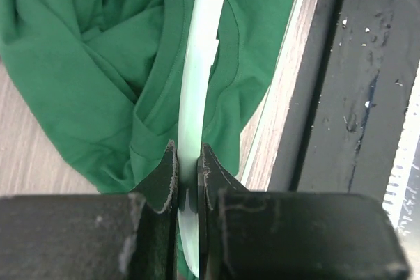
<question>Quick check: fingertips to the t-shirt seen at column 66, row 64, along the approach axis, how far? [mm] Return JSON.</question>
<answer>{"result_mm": 113}</answer>
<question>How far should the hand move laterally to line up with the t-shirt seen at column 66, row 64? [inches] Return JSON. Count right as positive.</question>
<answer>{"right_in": -4.6}</answer>
